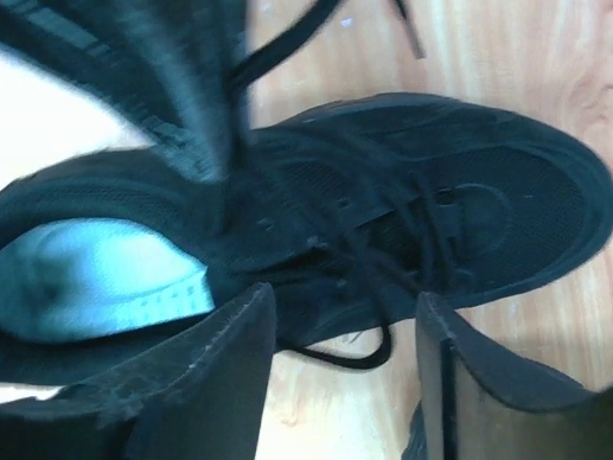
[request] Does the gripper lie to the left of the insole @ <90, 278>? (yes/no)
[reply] no
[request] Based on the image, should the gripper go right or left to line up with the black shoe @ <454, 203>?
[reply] right
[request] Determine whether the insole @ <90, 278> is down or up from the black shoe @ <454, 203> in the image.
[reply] down
